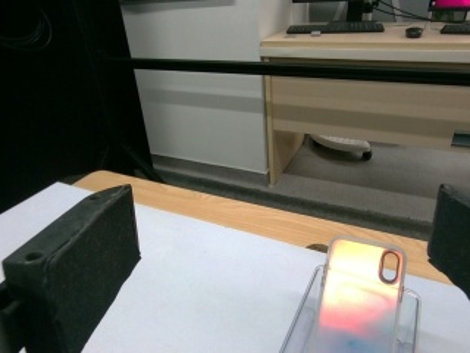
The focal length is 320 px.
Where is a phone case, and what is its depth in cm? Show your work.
Position in the image: (356, 325)
Endpoints: (322, 293), (397, 307)
Apparent size = √((397 − 322)² + (307 − 293)²) = 76 px
Actual size ≈ 6.9 cm
Depth = focal length × actual size ÷ apparent size = 320 × 6.9 ÷ 76 = 29.1 cm
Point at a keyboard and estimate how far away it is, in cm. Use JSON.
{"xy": [334, 27], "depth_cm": 149.3}
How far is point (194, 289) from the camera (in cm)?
40.8
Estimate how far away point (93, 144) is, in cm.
163.2
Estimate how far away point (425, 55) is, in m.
1.126
